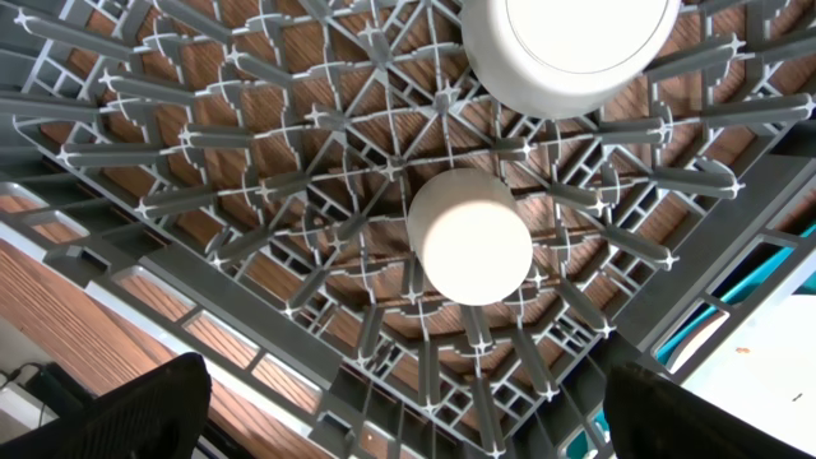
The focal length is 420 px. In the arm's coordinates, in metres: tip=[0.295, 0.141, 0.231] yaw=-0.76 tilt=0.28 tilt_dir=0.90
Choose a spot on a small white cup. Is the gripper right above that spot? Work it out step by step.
Small white cup: pixel (468, 233)
Going straight down, the gripper lands at: (413, 251)
Offset right in the picture ≈ 0.029 m
Offset up in the picture ≈ 0.012 m
Picture right, in the arm's axes = (cos(yaw), sin(yaw)) = (cos(-0.76), sin(-0.76)) = (0.725, -0.689)
Picture up, in the arm's axes = (-sin(yaw), cos(yaw)) = (0.689, 0.725)
Move = offset right × picture right + offset up × picture up = 0.029 × (0.725, -0.689) + 0.012 × (0.689, 0.725) = (0.029, -0.011) m
Target = tip + move = (0.295, 0.141) + (0.029, -0.011) = (0.324, 0.130) m
Distance to move = √(0.029² + (-0.011)²) = 0.031 m
Lined up (within 0.02 m)? 0.031 ≥ 0.02, so no
